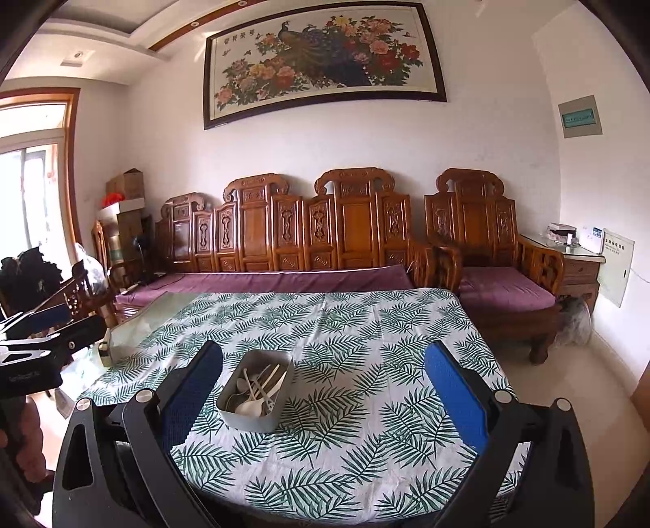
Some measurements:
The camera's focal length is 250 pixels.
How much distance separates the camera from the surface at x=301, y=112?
roughly 148.4 centimeters
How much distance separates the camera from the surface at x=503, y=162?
roughly 131.8 centimeters
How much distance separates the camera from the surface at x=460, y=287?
roughly 110.8 centimeters
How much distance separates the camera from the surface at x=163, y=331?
roughly 78.1 centimeters
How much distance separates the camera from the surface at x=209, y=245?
roughly 180.4 centimeters
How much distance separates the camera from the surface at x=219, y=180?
roughly 173.3 centimeters
